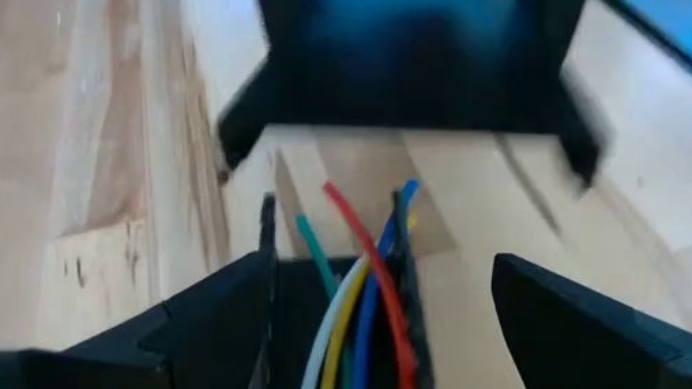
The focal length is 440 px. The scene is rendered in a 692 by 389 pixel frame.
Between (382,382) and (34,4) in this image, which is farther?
(34,4)

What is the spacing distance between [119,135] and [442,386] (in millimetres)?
205

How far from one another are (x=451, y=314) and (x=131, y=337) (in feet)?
0.45

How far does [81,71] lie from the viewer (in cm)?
27.3

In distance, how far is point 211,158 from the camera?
0.746 feet

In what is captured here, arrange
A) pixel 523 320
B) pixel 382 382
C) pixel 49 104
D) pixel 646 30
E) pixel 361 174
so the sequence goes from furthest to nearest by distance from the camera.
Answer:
pixel 646 30
pixel 49 104
pixel 361 174
pixel 382 382
pixel 523 320

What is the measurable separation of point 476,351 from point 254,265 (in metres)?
0.11

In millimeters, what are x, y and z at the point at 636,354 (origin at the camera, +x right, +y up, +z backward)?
(41, -22, -61)

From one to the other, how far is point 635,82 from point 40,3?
413mm

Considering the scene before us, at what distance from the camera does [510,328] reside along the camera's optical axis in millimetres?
96

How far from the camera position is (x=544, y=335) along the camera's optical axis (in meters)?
0.08

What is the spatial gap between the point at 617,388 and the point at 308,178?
16.9 centimetres

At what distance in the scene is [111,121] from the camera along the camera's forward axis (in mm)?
246

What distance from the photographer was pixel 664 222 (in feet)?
0.66

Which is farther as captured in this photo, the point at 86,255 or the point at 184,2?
the point at 184,2

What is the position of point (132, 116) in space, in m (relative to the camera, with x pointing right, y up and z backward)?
(-0.121, 0.044, -0.248)

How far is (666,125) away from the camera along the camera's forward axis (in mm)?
241

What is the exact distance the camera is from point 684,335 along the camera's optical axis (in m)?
0.07

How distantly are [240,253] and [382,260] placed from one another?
62 millimetres

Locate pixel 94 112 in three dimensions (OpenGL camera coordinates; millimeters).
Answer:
(-144, 47, -250)

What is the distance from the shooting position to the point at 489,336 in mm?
169

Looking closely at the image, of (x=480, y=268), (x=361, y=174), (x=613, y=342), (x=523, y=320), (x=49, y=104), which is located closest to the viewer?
(x=613, y=342)

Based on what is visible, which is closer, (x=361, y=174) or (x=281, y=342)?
(x=281, y=342)
